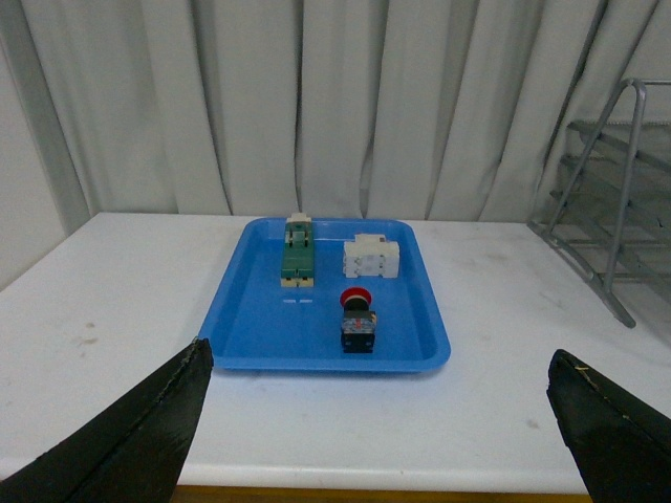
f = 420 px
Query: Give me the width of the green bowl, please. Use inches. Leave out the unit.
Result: Not in this picture
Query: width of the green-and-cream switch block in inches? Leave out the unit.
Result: 1.7
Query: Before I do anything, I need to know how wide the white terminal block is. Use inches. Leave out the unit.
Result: 2.9
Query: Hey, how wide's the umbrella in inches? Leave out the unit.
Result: Can't see any umbrella
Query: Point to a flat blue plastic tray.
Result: (263, 315)
